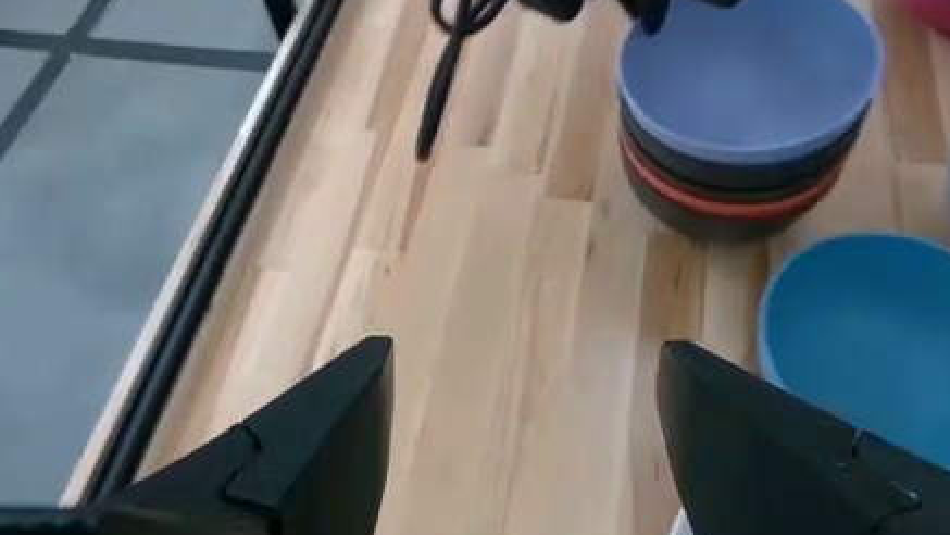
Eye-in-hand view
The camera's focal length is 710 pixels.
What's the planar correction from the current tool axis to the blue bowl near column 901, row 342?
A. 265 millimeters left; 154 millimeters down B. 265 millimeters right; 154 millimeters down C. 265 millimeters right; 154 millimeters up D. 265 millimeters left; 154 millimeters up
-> B. 265 millimeters right; 154 millimeters down
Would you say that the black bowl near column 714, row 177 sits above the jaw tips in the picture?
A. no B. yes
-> B. yes
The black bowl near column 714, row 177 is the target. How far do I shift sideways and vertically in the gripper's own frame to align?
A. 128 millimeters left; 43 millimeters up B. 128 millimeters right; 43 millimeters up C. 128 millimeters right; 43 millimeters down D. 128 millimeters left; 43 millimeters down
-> C. 128 millimeters right; 43 millimeters down
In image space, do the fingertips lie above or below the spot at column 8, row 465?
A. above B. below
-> A. above
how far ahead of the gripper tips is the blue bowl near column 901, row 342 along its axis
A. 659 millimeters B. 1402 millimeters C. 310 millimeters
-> C. 310 millimeters
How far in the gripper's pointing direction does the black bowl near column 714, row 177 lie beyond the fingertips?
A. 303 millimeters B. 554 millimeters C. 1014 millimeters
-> A. 303 millimeters
